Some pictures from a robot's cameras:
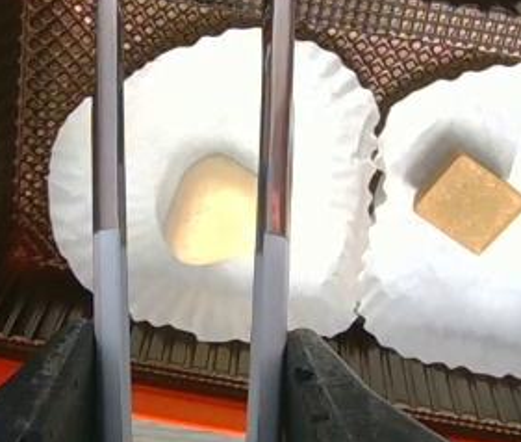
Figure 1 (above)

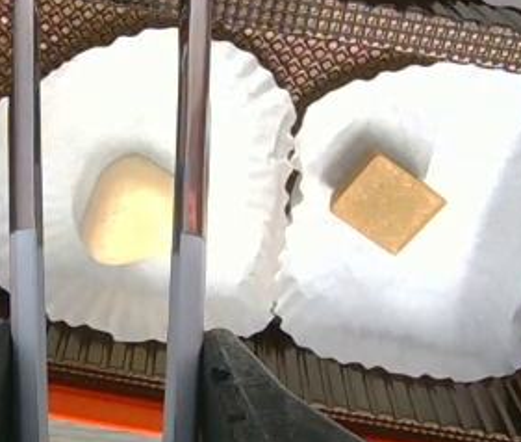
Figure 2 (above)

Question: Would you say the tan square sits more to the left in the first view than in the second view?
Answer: no

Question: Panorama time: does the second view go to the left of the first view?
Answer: no

